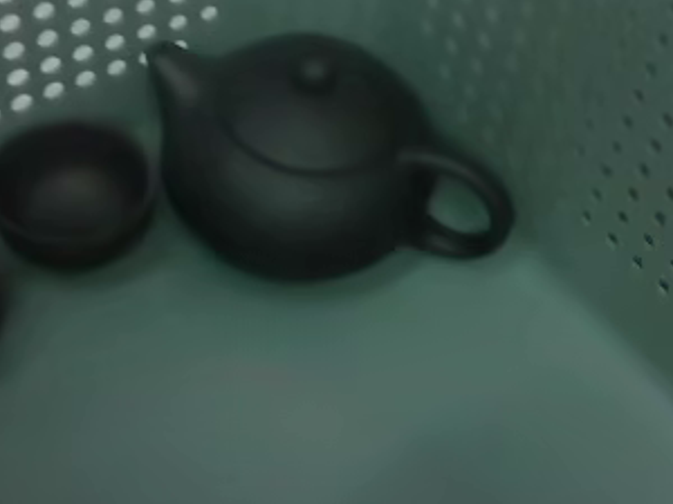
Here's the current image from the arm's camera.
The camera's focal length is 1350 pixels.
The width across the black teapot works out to 80 millimeters.
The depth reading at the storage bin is 367 millimeters.
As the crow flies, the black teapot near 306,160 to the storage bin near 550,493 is 113 millimeters.
